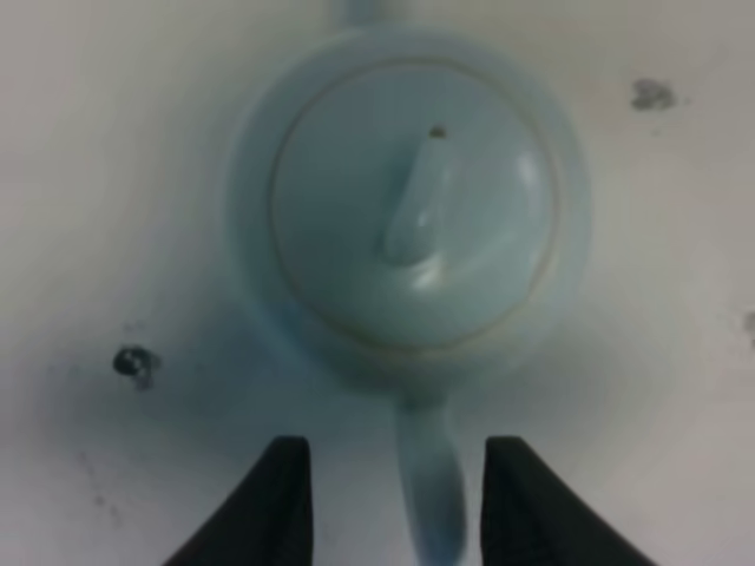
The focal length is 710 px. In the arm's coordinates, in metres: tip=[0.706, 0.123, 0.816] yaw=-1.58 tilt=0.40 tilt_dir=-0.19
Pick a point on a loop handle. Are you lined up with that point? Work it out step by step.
Loop handle: pixel (433, 488)
Where the gripper would land: (376, 397)
Error right in the picture ≈ 0.015 m
Error up in the picture ≈ -0.025 m
Picture right, in the arm's axes = (cos(yaw), sin(yaw)) = (cos(-1.58), sin(-1.58)) = (-0.009, -1.000)
Picture up, in the arm's axes = (-sin(yaw), cos(yaw)) = (1.000, -0.009)
Move = error right × picture right + error up × picture up = 0.015 × (-0.009, -1.000) + (-0.025) × (1.000, -0.009) = (-0.025, -0.015) m
Target = tip + move = (0.706, 0.123) + (-0.025, -0.015) = (0.681, 0.108) m
Length of the move = √((-0.025)² + (-0.015)²) = 0.029 m
Lined up (within 0.02 m)? 0.029 ≥ 0.02, so no
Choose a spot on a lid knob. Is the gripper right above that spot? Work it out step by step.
Lid knob: pixel (415, 212)
Where the gripper would land: (376, 397)
Error right in the picture ≈ 0.011 m
Error up in the picture ≈ 0.049 m
Picture right, in the arm's axes = (cos(yaw), sin(yaw)) = (cos(-1.58), sin(-1.58)) = (-0.009, -1.000)
Picture up, in the arm's axes = (-sin(yaw), cos(yaw)) = (1.000, -0.009)
Move = error right × picture right + error up × picture up = 0.011 × (-0.009, -1.000) + 0.049 × (1.000, -0.009) = (0.049, -0.011) m
Target = tip + move = (0.706, 0.123) + (0.049, -0.011) = (0.755, 0.112) m
Length of the move = √(0.049² + (-0.011)²) = 0.050 m
Lined up (within 0.02 m)? 0.050 ≥ 0.02, so no
